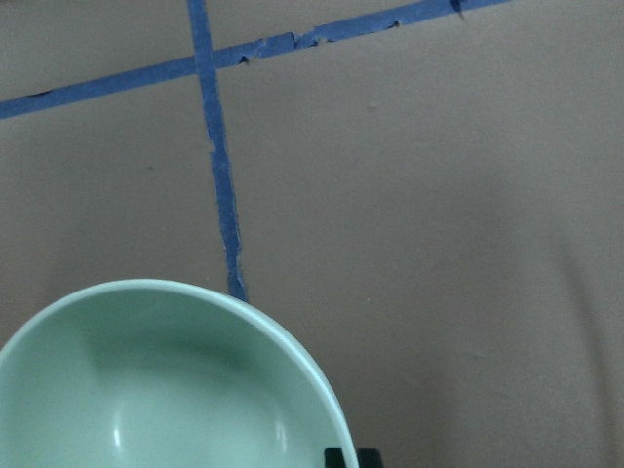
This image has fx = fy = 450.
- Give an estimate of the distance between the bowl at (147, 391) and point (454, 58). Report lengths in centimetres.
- Just about 20.6 centimetres.
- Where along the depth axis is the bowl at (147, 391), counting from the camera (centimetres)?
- Around 19.2 centimetres.
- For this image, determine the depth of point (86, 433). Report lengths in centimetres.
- It's about 18.8 centimetres away.
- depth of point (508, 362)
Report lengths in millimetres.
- I'd estimate 204 millimetres.
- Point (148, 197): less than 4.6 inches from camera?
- No
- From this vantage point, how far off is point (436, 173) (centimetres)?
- 21.3 centimetres.
